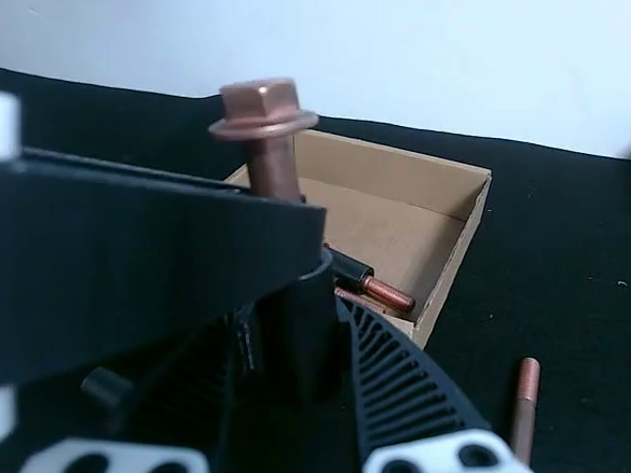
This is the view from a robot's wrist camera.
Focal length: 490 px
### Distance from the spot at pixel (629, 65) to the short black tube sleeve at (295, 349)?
About 384 millimetres apart.

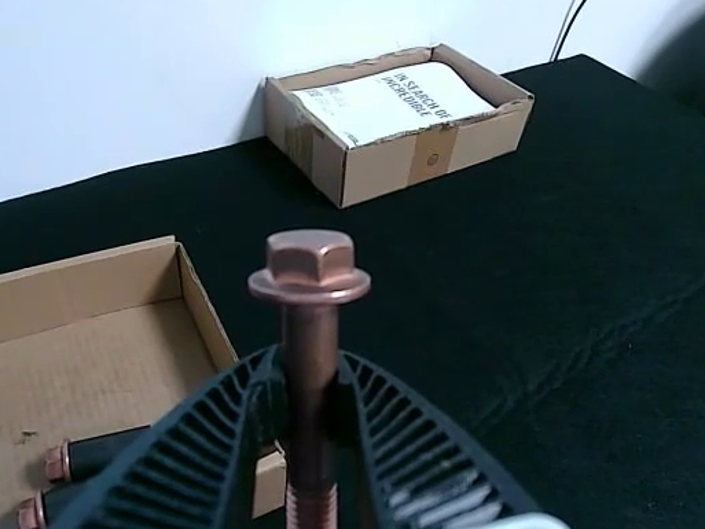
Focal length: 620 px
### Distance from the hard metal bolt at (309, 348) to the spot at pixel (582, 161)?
About 488 millimetres apart.

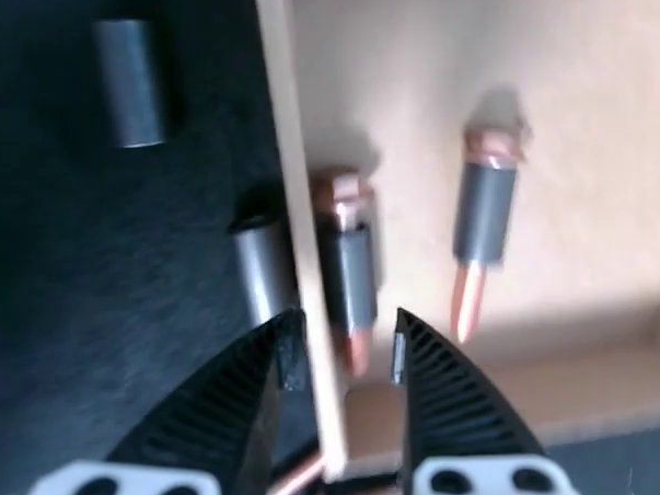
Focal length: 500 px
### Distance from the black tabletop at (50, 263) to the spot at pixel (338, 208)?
About 104 millimetres apart.

